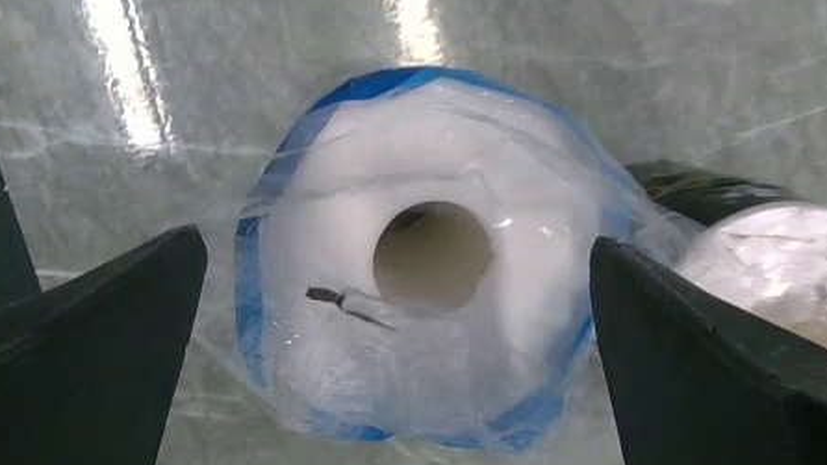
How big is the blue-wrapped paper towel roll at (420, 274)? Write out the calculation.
Physical size: about 10.6 cm
Edges: (342, 436), (510, 90)
Apparent size = sqrt((510 - 342)^2 + (436 - 90)^2) = 385 px
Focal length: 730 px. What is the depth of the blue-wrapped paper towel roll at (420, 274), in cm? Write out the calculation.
Depth = focal length * physical size / apparent size = 730 * 10.6 / 385 = 20.1 cm
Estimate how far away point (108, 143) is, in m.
0.287
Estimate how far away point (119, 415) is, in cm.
11.0
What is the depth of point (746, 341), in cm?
8.9
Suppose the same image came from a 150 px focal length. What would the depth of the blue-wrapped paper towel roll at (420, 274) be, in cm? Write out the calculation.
Depth = focal length * physical size / apparent size = 150 * 10.6 / 385 = 4.1 cm
